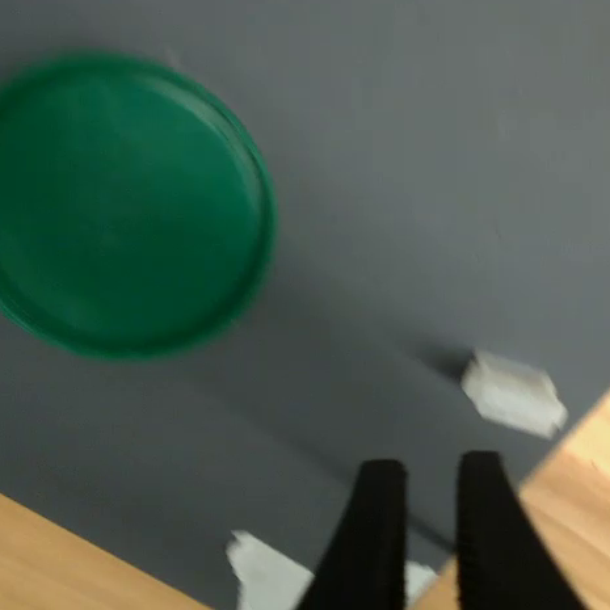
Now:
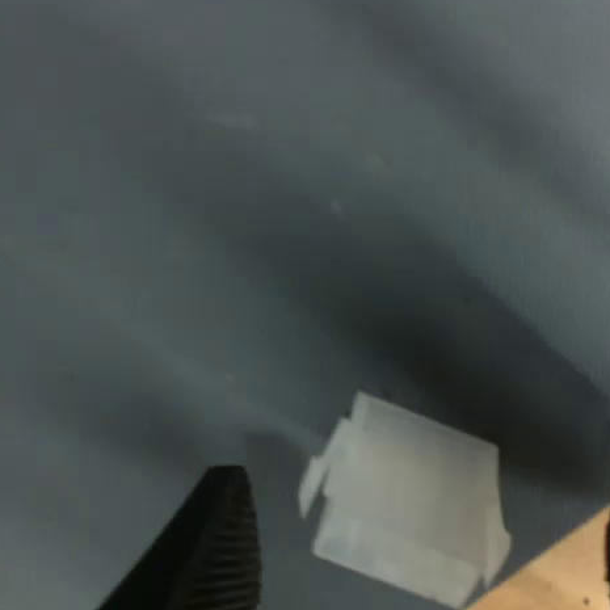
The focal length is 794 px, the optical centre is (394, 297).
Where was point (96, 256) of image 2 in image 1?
[344, 291]
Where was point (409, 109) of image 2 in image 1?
[505, 207]
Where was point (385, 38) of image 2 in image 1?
[495, 177]
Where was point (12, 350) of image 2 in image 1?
[287, 350]
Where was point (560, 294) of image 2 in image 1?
[576, 292]
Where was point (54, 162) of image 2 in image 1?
[331, 243]
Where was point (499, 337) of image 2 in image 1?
[547, 318]
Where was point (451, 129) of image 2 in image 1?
[524, 215]
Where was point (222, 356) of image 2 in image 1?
[403, 342]
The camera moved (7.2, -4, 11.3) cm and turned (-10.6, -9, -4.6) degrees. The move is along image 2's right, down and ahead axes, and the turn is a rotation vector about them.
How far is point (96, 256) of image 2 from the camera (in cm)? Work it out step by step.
Same point in image 1: (344, 291)
Lens distortion: small
With the camera's turn undone = (344, 291) rotated by (10.6, 9, 4.6) degrees = (476, 143)
Parallax in x = 476 - 96 = 380 px
Pixels from centre = 476 - 394 = 82 px
Depth = (focal length * move right - pixels from centre * move ahead) / parallax = (794 * 7.2 - 82 * 11.3) / 380 = (5716.8 - 926.6) / 380 = 4790.2 / 380 = 12.6 cm
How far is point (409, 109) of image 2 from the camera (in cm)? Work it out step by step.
Same point in image 1: (505, 207)
Lens distortion: small
With the camera's turn undone = (505, 207) rotated by (10.6, 9, 4.6) degrees = (657, 62)
Parallax in x = 657 - 409 = 248 px
Pixels from centre = 657 - 394 = 263 px
Depth = (focal length * move right - pixels from centre * move ahead) / parallax = (794 * 7.2 - 263 * 11.3) / 248 = (5716.8 - 2971.9) / 248 = 2744.9 / 248 = 11.1 cm
